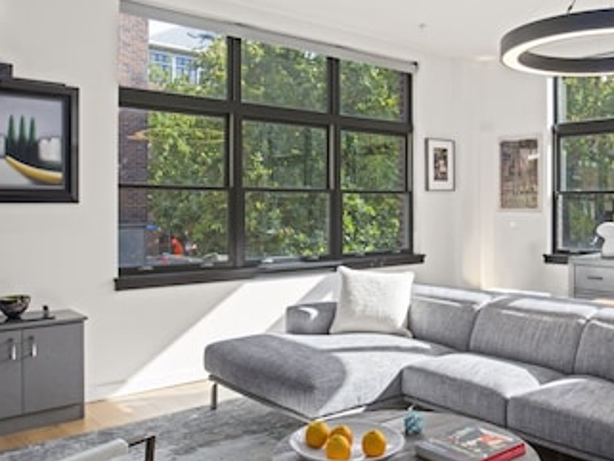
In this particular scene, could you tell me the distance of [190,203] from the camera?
16.1ft

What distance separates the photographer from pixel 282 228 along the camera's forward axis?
5442mm

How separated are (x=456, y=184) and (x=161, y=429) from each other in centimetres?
390

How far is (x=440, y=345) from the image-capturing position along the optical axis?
4.18 meters

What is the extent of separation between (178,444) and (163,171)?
1.97 metres

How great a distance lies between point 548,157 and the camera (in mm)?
6154

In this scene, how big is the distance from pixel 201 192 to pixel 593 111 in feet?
11.8

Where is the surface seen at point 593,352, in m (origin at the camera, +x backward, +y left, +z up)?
(-3.34, -1.48, -0.63)

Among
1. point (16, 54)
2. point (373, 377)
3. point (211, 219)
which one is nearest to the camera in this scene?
point (373, 377)

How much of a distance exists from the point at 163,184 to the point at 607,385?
3.15m

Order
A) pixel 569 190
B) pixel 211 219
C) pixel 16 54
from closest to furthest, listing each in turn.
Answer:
1. pixel 16 54
2. pixel 211 219
3. pixel 569 190

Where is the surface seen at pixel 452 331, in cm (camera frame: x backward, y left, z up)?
(-413, -91, -63)

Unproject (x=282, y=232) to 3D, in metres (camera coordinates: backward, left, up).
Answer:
(-5.45, 0.19, -0.01)

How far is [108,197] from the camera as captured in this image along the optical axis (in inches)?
177

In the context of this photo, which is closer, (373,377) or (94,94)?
(373,377)

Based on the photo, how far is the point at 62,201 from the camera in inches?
169

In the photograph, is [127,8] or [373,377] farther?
[127,8]

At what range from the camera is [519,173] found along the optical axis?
6.36m

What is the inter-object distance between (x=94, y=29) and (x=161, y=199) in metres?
1.20

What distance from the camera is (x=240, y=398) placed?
4.36 meters

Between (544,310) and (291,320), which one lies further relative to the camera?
(291,320)

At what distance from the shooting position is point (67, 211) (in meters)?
4.34

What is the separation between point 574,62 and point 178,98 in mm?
2678
